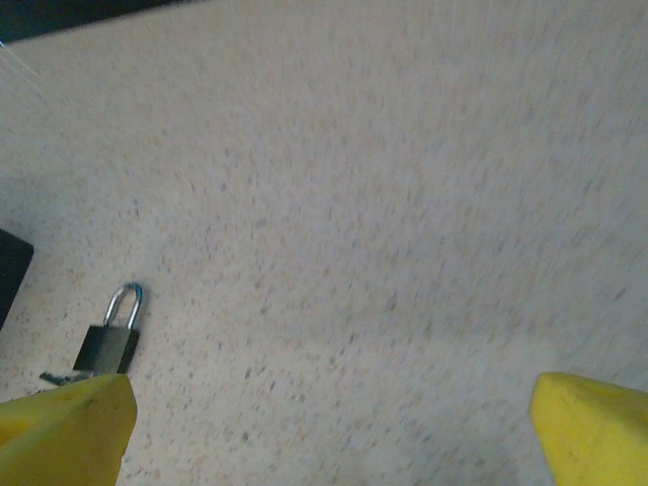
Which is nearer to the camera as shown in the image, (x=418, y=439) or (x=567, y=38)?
(x=418, y=439)

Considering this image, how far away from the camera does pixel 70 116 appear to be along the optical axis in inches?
14.53

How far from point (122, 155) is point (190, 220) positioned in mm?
106

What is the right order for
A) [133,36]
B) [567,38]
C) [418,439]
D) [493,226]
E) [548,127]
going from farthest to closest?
1. [133,36]
2. [567,38]
3. [548,127]
4. [493,226]
5. [418,439]

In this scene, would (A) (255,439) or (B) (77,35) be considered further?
(B) (77,35)

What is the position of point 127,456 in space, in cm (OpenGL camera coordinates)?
(-10.7, -11.3, -21.2)

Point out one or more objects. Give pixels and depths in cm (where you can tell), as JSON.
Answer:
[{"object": "padlock", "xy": [109, 342], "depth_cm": 23.7}, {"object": "key", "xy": [55, 379]}]

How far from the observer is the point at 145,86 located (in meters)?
0.363

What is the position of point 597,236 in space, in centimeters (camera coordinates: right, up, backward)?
(14.6, 0.6, -21.0)

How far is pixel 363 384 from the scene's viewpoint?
202 millimetres

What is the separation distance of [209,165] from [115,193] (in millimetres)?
79

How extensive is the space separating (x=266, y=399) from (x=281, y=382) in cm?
1.2

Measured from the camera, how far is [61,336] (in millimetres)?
258

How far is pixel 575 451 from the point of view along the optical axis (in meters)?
0.078

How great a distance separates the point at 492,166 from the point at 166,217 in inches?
8.77

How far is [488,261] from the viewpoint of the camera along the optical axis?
0.711ft

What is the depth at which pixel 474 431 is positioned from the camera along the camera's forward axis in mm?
182

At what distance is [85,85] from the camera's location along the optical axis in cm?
38.7
